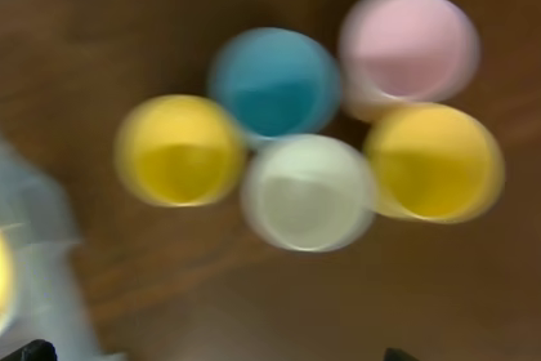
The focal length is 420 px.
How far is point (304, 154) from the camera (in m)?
0.279
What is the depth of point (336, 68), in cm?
35.9
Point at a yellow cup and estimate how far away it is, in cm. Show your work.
Pixel: (180, 152)
Endpoints: (180, 96), (180, 205)
Apparent size = 205 − 96 = 109 px
Actual size ≈ 7.5 cm
Depth = focal length × actual size / apparent size = 420 × 7.5 / 109 = 28.9 cm
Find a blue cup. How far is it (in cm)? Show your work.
Pixel: (275, 74)
Endpoints: (237, 38), (318, 129)
Apparent size = √((318 − 237)² + (129 − 38)²) = 122 px
Actual size ≈ 8.4 cm
Depth = focal length × actual size / apparent size = 420 × 8.4 / 122 = 28.9 cm
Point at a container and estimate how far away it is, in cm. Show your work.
Pixel: (309, 182)
Endpoints: (244, 192), (374, 192)
Apparent size = 374 − 244 = 130 px
Actual size ≈ 8.4 cm
Depth = focal length × actual size / apparent size = 420 × 8.4 / 130 = 27.1 cm
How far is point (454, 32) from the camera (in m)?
0.269
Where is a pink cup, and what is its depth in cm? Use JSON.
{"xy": [410, 45], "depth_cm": 28.3}
